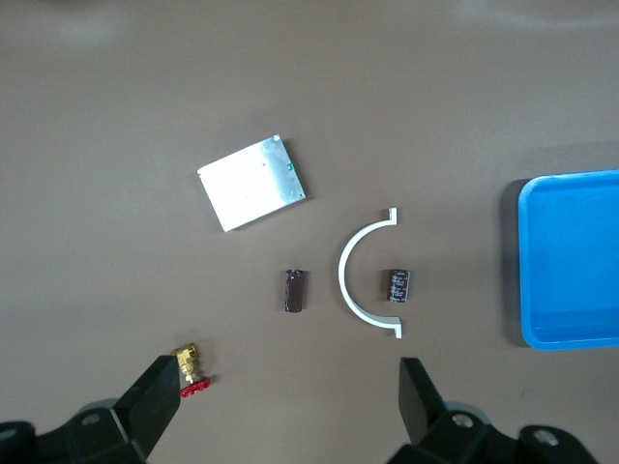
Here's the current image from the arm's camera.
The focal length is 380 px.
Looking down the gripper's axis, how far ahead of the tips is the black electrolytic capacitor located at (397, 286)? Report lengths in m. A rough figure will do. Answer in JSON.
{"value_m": 0.39}
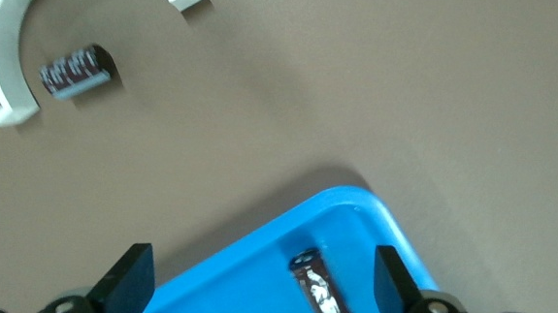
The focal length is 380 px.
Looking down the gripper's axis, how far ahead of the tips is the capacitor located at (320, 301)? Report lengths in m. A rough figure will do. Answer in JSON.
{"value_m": 0.12}
